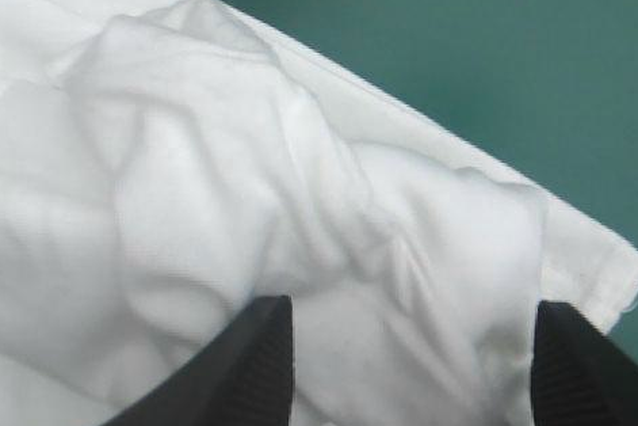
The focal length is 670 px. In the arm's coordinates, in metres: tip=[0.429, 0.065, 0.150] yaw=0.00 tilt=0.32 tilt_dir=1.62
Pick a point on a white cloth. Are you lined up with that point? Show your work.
White cloth: at (179, 164)
Where the gripper would land: (412, 346)
Offset right in the image ≈ -0.038 m
Offset up in the image ≈ 0.033 m
Image right, in the arm's axes = (cos(yaw), sin(yaw)) = (cos(0.00), sin(0.00)) = (1.000, 0.000)
Image up, in the arm's axes = (-sin(yaw), cos(yaw)) = (0.000, 1.000)
Move = offset right × image right + offset up × image up = -0.038 × (1.000, 0.000) + 0.033 × (0.000, 1.000) = (-0.038, 0.033) m
New position = tip + move = (0.429, 0.065) + (-0.038, 0.033) = (0.391, 0.098) m
Length of the move = √((-0.038)² + 0.033²) = 0.050 m
Lined up (within 0.02 m)? 0.050 ≥ 0.02, so no
